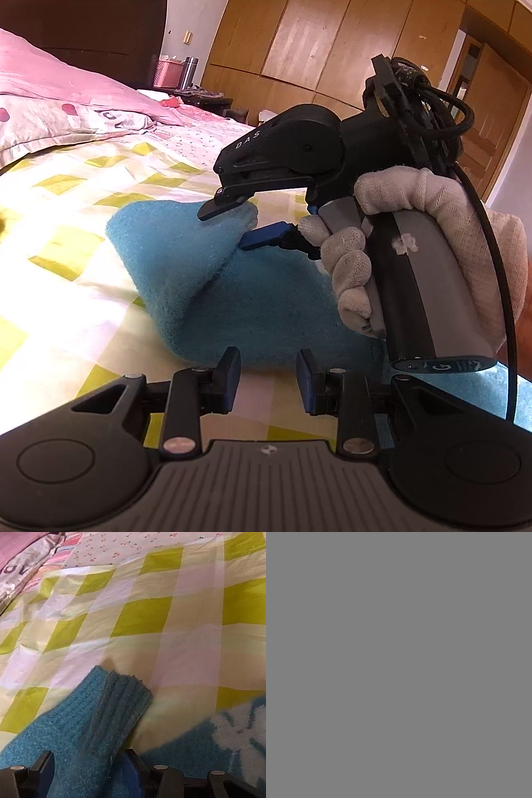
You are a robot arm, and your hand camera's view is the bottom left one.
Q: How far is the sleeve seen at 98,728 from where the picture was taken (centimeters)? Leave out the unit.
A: 15.8
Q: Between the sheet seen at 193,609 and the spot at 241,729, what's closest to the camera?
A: spot at 241,729
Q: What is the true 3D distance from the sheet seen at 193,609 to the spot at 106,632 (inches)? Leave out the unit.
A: 3.6
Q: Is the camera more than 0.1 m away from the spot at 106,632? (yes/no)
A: yes
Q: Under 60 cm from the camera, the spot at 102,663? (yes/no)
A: yes
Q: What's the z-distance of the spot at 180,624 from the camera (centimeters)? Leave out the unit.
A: 22.8
